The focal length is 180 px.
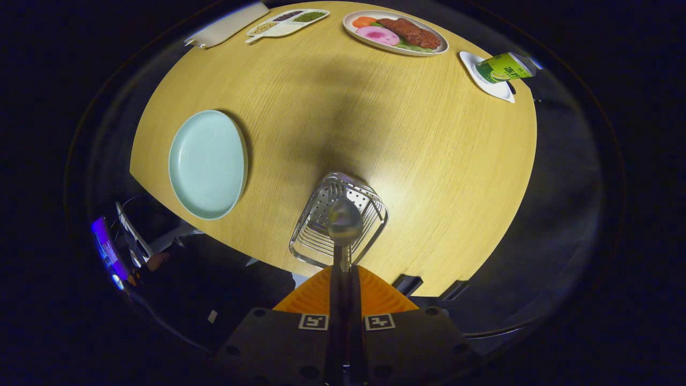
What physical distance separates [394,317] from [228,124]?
0.330m

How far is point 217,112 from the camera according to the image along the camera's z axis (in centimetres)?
19.5

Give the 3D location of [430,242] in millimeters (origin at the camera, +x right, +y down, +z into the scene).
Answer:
(147, 86, 279)

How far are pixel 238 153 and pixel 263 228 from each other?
0.494 feet

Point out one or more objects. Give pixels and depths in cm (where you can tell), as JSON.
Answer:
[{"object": "round wooden bench", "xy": [418, 161], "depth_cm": 24.1}, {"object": "small white plate", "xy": [496, 86]}, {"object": "green carton", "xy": [504, 66]}, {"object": "pale flat board", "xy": [228, 24]}]

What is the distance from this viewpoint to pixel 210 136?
221 millimetres

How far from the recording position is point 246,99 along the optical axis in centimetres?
21.0

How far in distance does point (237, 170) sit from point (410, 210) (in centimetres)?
28.7

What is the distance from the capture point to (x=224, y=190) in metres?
0.254

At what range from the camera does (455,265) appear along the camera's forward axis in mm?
295

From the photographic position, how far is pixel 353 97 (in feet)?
0.706

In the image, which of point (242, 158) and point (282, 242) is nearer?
point (242, 158)

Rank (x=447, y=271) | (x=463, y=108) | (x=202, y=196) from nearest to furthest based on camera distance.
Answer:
(x=463, y=108)
(x=202, y=196)
(x=447, y=271)

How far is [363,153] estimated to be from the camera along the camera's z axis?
0.240 metres

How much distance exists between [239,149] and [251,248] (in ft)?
0.689

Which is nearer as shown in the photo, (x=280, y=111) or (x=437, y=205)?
(x=280, y=111)

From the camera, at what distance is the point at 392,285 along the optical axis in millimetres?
304

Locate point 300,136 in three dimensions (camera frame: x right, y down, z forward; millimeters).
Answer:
(-68, -106, 233)
